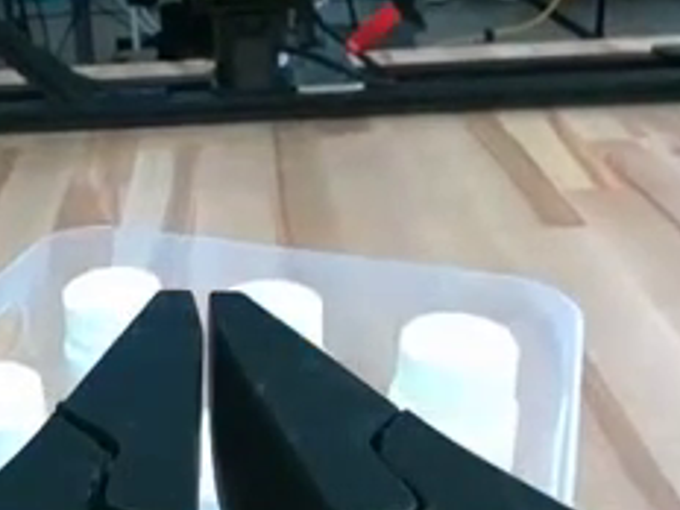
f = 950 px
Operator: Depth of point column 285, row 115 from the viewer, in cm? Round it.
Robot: around 74 centimetres
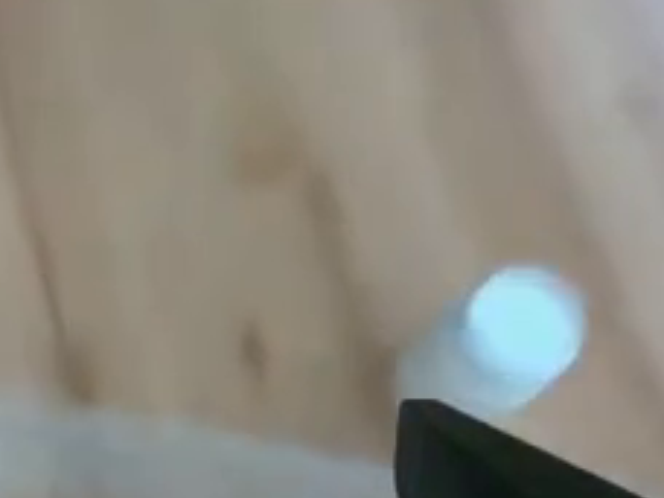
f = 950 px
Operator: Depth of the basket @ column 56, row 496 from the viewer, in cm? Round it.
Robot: around 32 centimetres
